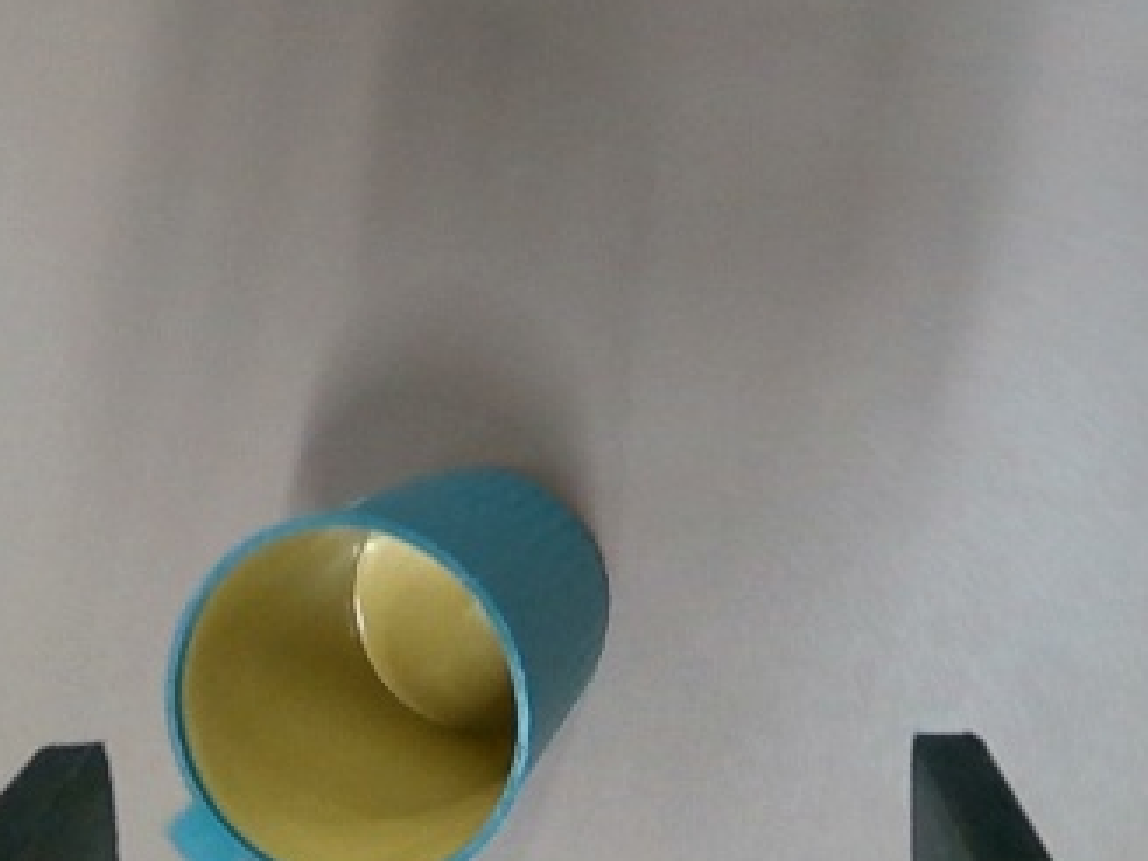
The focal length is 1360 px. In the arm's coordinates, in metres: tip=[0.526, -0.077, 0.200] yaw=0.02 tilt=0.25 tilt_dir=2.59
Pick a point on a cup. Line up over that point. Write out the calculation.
Cup: at (379, 663)
Where the gripper would land: (718, 500)
Offset right in the image ~ -0.093 m
Offset up in the image ~ -0.044 m
Image right, in the arm's axes = (cos(yaw), sin(yaw)) = (cos(0.02), sin(0.02)) = (1.000, 0.020)
Image up, in the arm's axes = (-sin(yaw), cos(yaw)) = (-0.020, 1.000)
Move = offset right * image right + offset up * image up = -0.093 * (1.000, 0.020) + (-0.044) * (-0.020, 1.000) = (-0.092, -0.046) m
Target = tip + move = (0.526, -0.077) + (-0.092, -0.046) = (0.434, -0.123) m
Distance to move = sqrt((-0.092)**2 + (-0.046)**2) = 0.103 m
Lined up already (within 0.02 m)? 0.103 >= 0.02, so no
